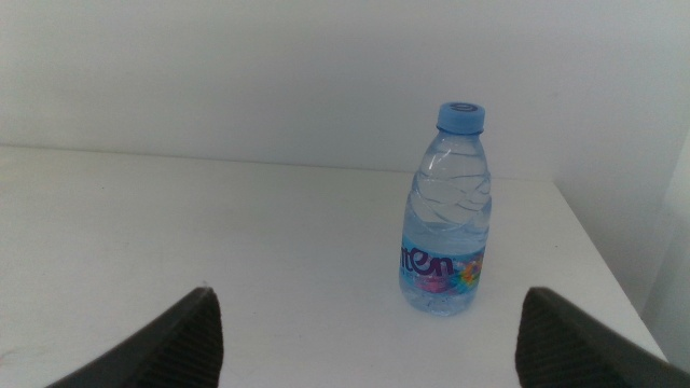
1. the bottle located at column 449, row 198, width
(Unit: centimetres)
About 6.0 cm.
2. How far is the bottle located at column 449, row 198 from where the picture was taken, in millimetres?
Around 346 mm.
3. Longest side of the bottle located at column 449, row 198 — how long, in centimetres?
It's 16.4 cm long.
